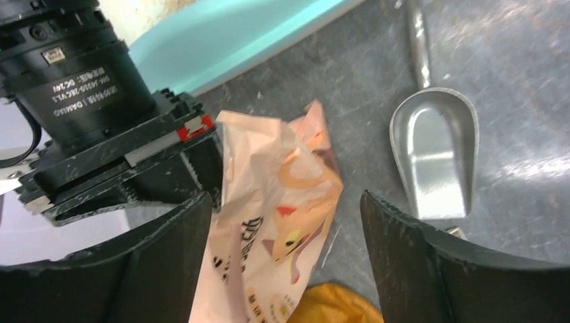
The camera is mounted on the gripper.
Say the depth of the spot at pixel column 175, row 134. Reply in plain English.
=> Looking through the camera, the spot at pixel column 175, row 134 is about 161 mm away.
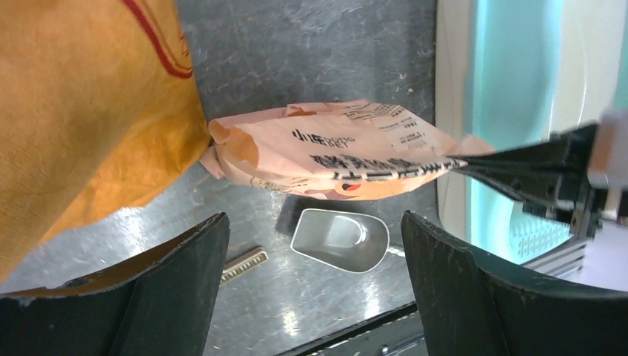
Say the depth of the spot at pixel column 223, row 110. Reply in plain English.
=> Looking through the camera, the spot at pixel column 223, row 110 is about 349 mm away.
